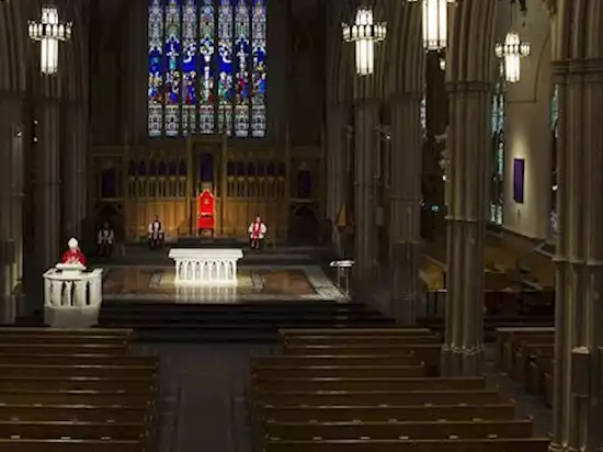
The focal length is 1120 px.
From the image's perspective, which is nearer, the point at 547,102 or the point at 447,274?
the point at 447,274

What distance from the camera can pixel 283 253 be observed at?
120 ft

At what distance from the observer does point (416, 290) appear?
2578 centimetres

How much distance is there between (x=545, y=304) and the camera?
27.9 meters

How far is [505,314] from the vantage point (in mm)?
27696

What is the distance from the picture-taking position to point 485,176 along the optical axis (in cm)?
1985

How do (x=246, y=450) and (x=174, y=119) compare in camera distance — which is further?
(x=174, y=119)

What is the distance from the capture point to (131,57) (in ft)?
128

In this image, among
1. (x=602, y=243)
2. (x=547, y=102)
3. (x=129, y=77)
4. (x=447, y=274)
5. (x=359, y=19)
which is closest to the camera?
(x=602, y=243)

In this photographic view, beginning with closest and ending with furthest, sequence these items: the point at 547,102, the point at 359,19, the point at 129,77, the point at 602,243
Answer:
the point at 602,243
the point at 359,19
the point at 547,102
the point at 129,77

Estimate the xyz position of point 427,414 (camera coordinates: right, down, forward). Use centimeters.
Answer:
(167, 251, 1568)

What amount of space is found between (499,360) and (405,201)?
426cm

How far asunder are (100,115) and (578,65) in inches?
1062

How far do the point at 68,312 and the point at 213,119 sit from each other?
17.1 meters

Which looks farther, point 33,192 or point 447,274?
point 33,192

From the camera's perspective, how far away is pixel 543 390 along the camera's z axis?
20.4 metres

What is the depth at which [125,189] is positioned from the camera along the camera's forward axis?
38.6 metres

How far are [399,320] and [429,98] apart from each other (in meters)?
11.1

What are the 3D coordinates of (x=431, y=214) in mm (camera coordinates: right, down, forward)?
(4018, -396, 35502)

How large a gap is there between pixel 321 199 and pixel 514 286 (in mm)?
11667

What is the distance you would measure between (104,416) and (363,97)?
16.4m

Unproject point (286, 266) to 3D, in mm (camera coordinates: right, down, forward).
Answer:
(-468, 1182, 34198)

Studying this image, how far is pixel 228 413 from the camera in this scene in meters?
19.3
